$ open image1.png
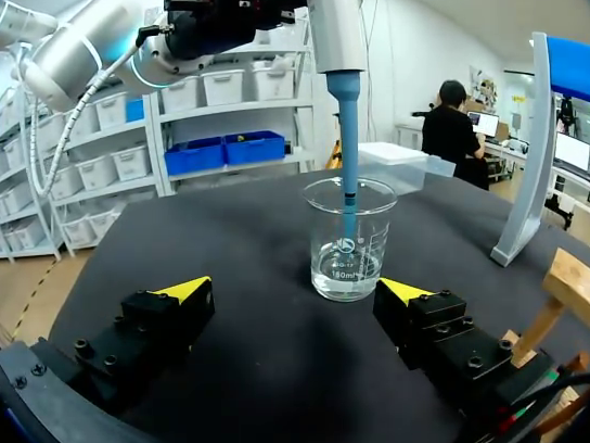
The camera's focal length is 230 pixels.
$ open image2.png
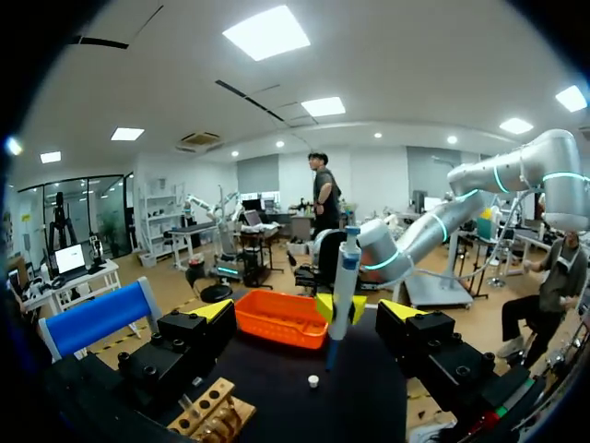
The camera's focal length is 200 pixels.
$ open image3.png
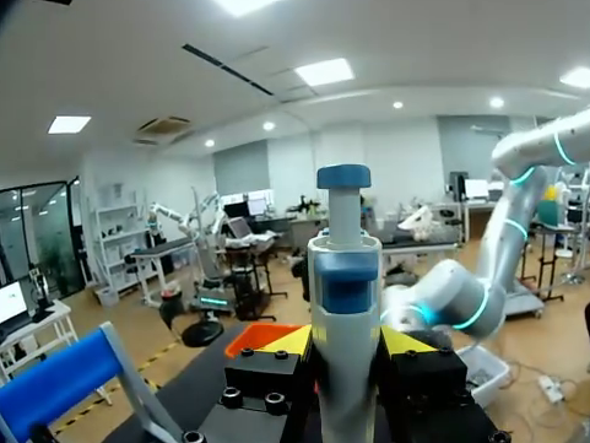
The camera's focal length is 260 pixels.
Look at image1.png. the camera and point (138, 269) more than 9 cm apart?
yes

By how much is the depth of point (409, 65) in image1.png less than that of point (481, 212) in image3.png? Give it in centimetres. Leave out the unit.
206

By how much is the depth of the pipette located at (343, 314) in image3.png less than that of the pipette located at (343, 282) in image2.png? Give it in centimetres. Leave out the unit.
13

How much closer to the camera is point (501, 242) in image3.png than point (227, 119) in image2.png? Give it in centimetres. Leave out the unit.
243

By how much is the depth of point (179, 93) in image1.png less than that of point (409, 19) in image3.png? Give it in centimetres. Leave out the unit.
39

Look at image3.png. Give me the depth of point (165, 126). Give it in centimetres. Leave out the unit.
378

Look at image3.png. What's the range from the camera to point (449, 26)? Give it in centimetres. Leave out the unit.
159

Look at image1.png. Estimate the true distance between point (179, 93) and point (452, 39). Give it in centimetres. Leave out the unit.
388

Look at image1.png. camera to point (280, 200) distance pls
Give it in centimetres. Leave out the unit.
36

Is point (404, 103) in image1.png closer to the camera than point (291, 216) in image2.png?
yes

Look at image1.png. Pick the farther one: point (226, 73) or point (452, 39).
point (452, 39)

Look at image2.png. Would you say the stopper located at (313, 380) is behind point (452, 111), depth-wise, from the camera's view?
no

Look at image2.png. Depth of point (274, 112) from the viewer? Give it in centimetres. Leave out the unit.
286

